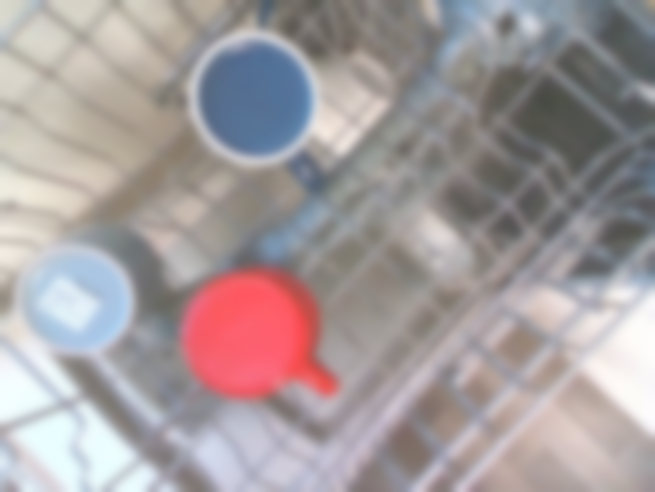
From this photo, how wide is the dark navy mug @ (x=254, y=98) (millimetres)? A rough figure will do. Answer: 82 mm
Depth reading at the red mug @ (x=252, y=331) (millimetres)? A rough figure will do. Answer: 385 mm
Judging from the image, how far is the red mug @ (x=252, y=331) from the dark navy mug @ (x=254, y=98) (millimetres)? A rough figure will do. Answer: 155 mm
